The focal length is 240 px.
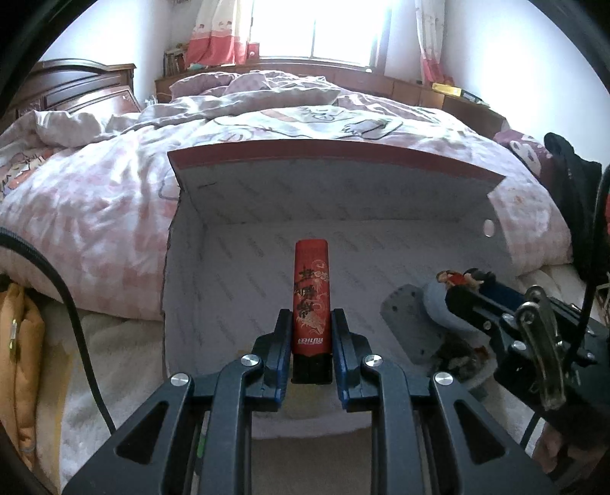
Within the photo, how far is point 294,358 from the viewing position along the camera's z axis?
0.11m

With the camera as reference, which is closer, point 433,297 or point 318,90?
point 433,297

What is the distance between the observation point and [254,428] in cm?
13.0

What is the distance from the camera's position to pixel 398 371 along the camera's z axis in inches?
2.83

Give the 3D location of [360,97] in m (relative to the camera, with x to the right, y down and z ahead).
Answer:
(0.217, -0.680, 0.819)

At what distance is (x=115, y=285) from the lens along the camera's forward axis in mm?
154

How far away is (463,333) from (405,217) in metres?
0.13

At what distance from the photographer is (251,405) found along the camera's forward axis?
6.6 cm

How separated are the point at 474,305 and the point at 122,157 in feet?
1.36

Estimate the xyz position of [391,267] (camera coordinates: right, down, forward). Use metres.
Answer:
(0.072, 0.011, 0.198)

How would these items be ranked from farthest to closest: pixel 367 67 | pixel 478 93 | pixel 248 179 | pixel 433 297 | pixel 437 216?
1. pixel 367 67
2. pixel 478 93
3. pixel 437 216
4. pixel 433 297
5. pixel 248 179

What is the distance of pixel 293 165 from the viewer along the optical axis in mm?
143

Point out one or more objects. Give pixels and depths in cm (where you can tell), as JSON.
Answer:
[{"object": "red lighter", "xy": [310, 289], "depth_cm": 12.0}, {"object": "bed", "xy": [114, 343]}, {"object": "open box", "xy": [381, 198], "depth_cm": 18.7}, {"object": "grey perforated plate", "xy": [404, 320], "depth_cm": 17.3}]

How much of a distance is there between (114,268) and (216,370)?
0.423ft

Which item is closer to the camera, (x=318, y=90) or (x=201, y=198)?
(x=201, y=198)

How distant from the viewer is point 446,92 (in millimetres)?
1552

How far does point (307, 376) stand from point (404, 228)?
6.80 inches

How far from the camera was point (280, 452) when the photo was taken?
0.12 m
